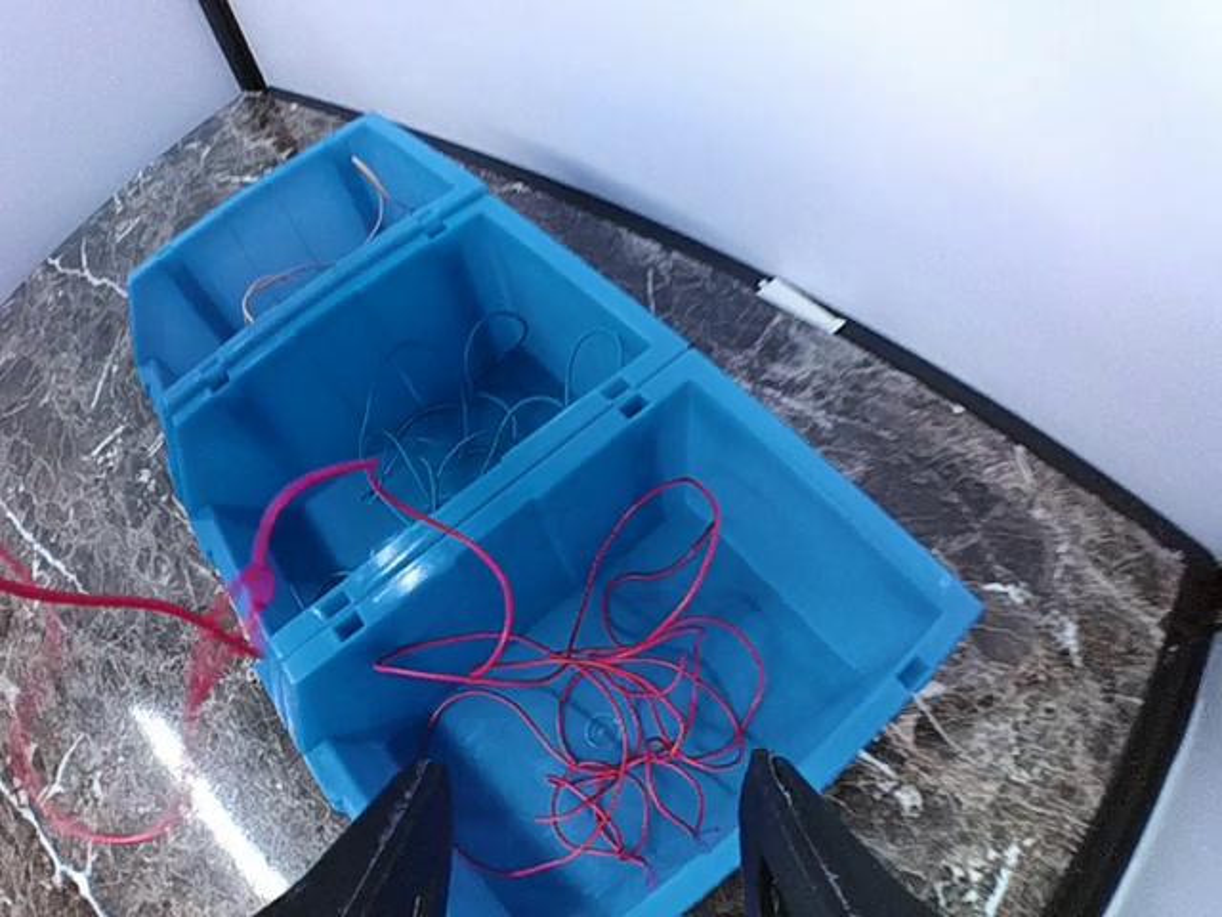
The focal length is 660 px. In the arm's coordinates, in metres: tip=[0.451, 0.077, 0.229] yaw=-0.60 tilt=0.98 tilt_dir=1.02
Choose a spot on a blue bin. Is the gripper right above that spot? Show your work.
Blue bin: at (312, 214)
Going straight down, the gripper lands at: (633, 802)
Offset right in the picture ≈ -0.208 m
Offset up in the picture ≈ 0.353 m
Picture right, in the arm's axes = (cos(yaw), sin(yaw)) = (cos(-0.60), sin(-0.60)) = (0.825, -0.565)
Picture up, in the arm's axes = (-sin(yaw), cos(yaw)) = (0.565, 0.825)
Move = offset right × picture right + offset up × picture up = -0.208 × (0.825, -0.565) + 0.353 × (0.565, 0.825) = (0.028, 0.409) m
Target = tip + move = (0.451, 0.077) + (0.028, 0.409) = (0.479, 0.486) m
Length of the move = √(0.028² + 0.409²) = 0.410 m
Lined up (within 0.02 m)? 0.410 ≥ 0.02, so no
